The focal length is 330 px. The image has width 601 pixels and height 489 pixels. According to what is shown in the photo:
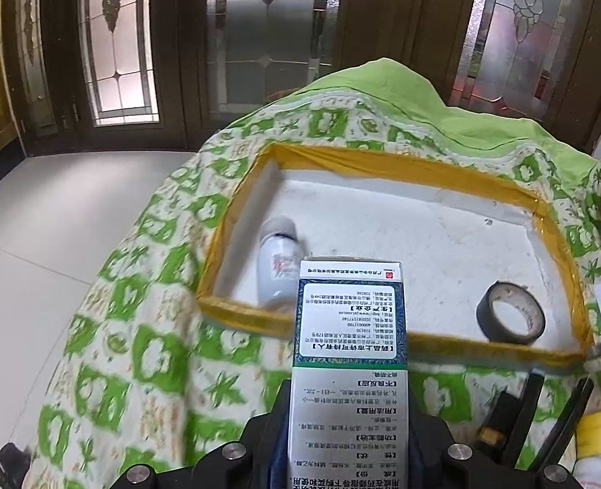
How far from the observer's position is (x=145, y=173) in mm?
1334

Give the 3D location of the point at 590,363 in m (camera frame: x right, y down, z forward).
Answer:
(0.255, 0.094, 0.187)

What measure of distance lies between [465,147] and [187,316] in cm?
41.9

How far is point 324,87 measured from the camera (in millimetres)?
385

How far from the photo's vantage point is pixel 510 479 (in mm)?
50

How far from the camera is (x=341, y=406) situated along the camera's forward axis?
8.0cm

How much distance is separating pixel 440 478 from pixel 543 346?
0.717ft

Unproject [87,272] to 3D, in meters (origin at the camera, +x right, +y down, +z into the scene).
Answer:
(-0.696, 0.056, 0.894)

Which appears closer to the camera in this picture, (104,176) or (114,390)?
(114,390)

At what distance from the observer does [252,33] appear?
1039mm

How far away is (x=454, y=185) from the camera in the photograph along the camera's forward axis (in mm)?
303

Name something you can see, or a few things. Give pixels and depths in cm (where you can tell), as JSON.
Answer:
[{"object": "white bottle", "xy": [596, 474], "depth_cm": 10.6}, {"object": "yellow-lidded jar", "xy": [599, 431], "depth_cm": 12.7}, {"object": "black tape roll", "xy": [511, 312], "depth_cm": 22.7}, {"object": "floor", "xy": [5, 283]}, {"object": "tall medicine box", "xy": [350, 352], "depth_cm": 8.8}, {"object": "green patterned cloth", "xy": [148, 362], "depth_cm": 17.3}]

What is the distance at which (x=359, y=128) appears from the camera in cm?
35.3

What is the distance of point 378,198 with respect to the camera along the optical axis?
32.2cm

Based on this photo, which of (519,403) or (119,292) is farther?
(119,292)

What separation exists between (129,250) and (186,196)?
0.255 ft

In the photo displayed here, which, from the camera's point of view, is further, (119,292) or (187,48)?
(187,48)

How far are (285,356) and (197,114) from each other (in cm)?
137.0
